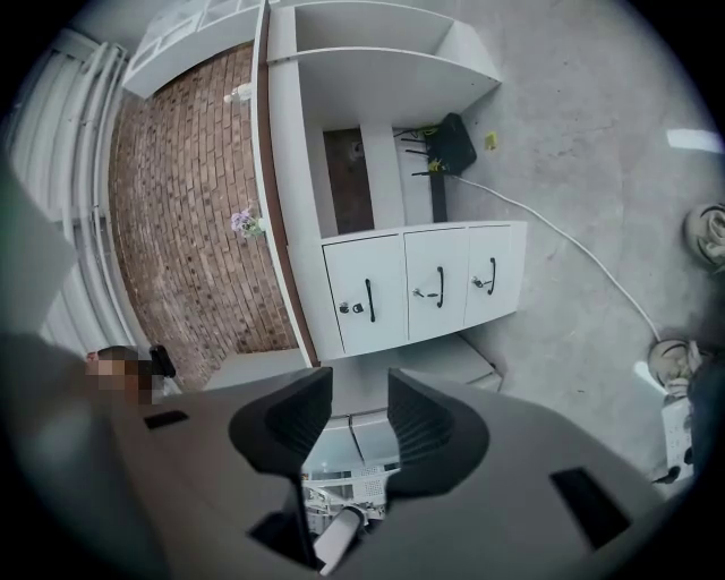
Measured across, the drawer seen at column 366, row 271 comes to 17.2 cm.
